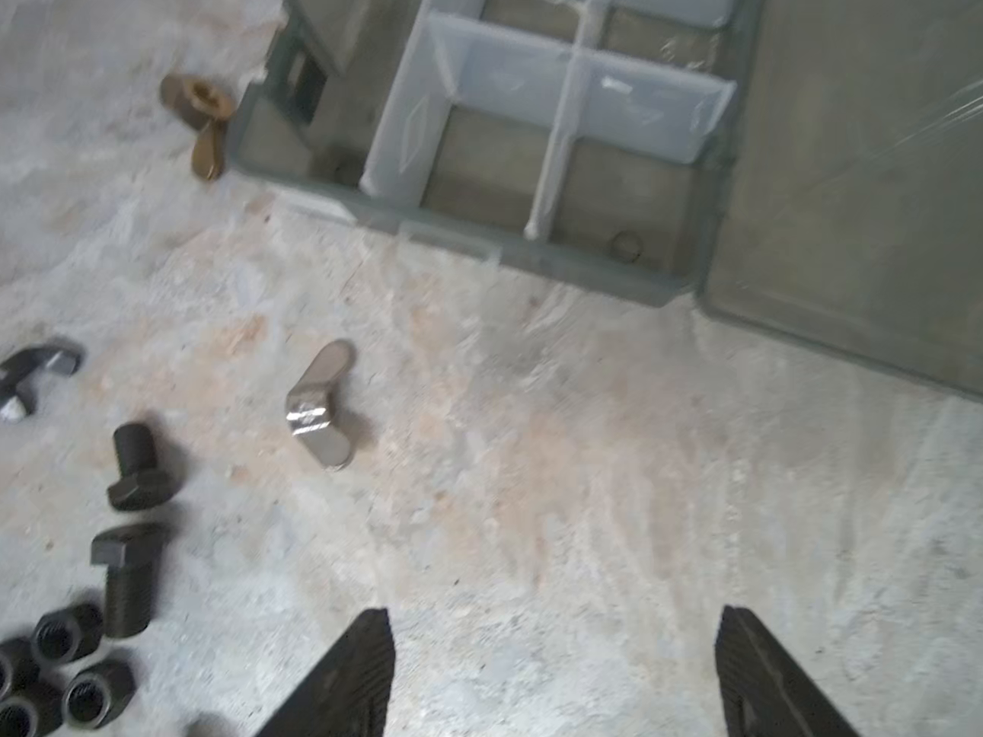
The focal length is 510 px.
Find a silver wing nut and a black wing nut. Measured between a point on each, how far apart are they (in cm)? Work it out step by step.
Silver wing nut: at (320, 407), depth ≈ 22.7 cm
Black wing nut: at (31, 377), depth ≈ 24.7 cm
Gap in the image plane ≈ 14.9 cm
Depth gap = 24.7 - 22.7 = 2.0 cm
Total distance = √(gap in the image plane² + depth gap²) = √(14.9² + 2.0²) = 15.0 cm
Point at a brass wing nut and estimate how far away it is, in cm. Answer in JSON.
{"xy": [199, 114], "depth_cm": 24.9}
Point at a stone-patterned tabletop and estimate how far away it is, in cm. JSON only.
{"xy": [636, 487], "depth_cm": 23.3}
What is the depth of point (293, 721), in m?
0.068
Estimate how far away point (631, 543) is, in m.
0.229
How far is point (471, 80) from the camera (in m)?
0.232
